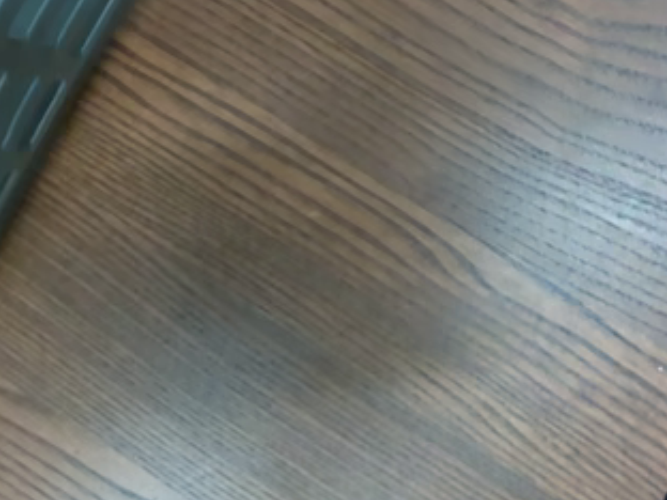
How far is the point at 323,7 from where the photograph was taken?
0.271 meters

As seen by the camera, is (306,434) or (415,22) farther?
(306,434)

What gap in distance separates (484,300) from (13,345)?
20.4cm

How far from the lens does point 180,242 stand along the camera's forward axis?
286 millimetres

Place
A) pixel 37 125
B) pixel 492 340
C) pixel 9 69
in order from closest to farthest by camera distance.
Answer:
pixel 9 69
pixel 37 125
pixel 492 340

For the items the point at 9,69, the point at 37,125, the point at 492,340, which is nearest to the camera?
the point at 9,69

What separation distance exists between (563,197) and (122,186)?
0.175 meters

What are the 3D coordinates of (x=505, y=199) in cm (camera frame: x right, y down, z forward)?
(6.5, -1.9, 27.3)

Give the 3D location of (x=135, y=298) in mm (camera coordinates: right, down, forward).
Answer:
(-85, 21, 291)

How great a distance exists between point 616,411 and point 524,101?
4.95 inches

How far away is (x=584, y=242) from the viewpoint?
0.273m

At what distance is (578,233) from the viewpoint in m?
0.273

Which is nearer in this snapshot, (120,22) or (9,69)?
(9,69)

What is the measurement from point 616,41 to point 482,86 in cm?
4.9

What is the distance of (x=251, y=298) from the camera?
0.286 metres

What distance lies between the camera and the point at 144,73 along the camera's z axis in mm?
279

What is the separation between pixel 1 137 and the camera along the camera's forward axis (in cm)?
23.9

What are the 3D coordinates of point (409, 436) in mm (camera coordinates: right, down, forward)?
(31, 77, 287)

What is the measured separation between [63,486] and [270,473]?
9.8 centimetres

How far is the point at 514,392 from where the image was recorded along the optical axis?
11.09 inches

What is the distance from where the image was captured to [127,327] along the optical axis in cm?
29.2

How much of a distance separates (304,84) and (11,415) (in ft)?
0.645
